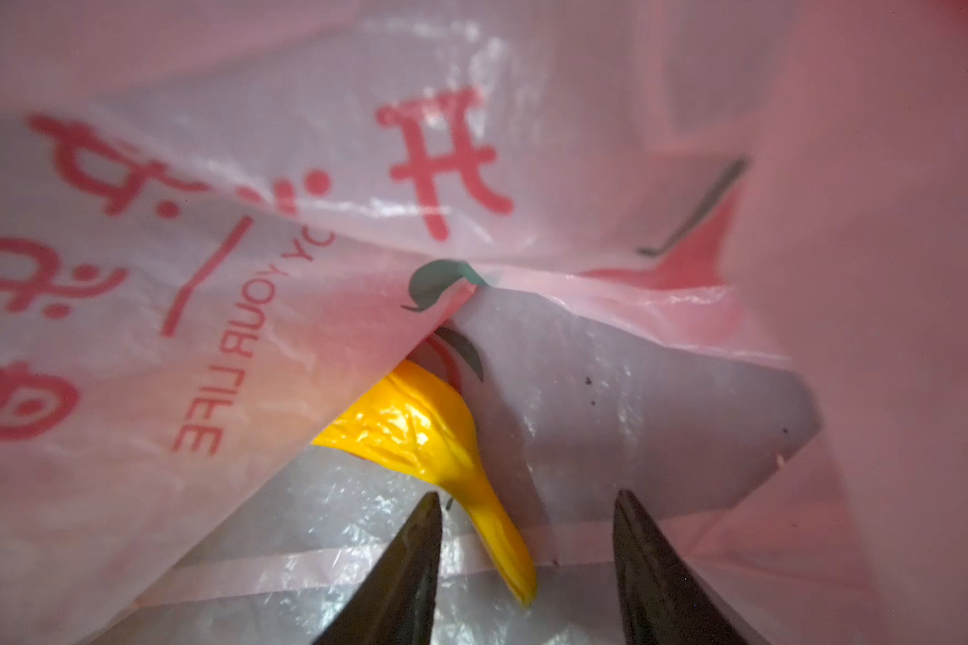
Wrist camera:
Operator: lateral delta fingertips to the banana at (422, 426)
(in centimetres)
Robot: Looks like 2.8 centimetres left.
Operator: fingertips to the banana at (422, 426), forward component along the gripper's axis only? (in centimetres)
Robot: About 2.1 centimetres along the axis.
